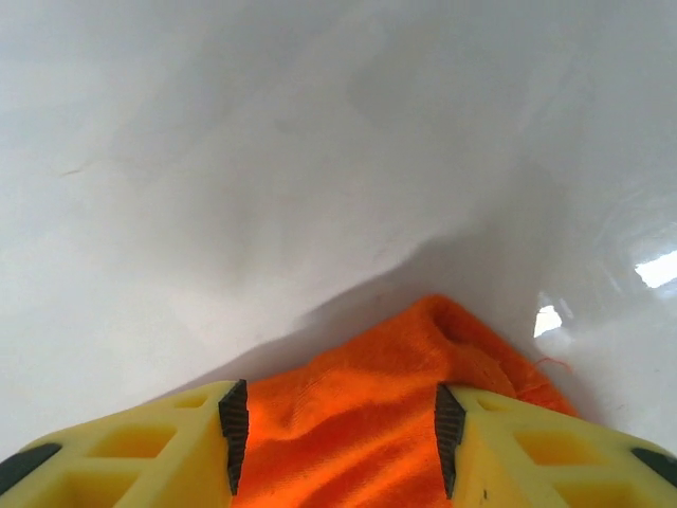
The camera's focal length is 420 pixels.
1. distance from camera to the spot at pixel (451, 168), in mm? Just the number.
86
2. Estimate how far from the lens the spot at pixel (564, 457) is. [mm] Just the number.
69
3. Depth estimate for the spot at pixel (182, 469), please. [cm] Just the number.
5.9
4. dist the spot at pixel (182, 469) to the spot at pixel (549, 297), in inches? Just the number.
3.2
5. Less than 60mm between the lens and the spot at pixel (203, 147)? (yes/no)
No.
